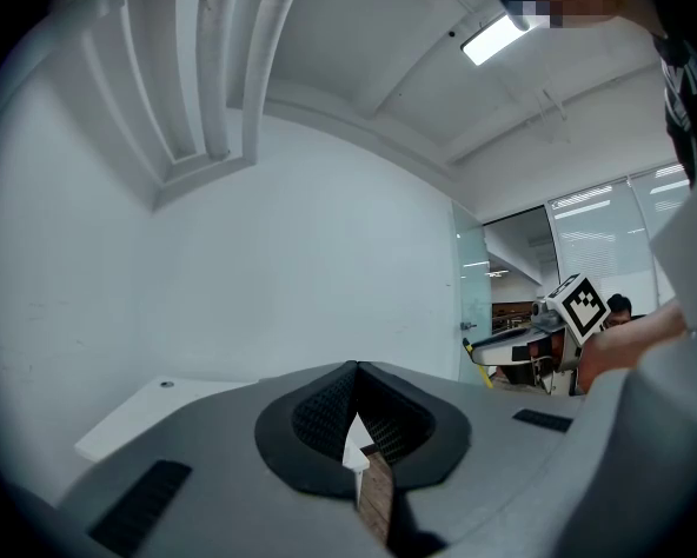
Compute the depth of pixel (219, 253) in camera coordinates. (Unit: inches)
Looks like 32.5 inches.
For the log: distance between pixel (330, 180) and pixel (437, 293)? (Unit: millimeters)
Roughly 1331 millimeters.
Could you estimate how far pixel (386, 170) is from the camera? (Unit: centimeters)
144.1 centimeters from the camera.
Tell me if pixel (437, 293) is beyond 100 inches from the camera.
No.
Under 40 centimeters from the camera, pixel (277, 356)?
No.
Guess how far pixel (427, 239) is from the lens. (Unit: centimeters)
I'd say 156.3 centimeters.
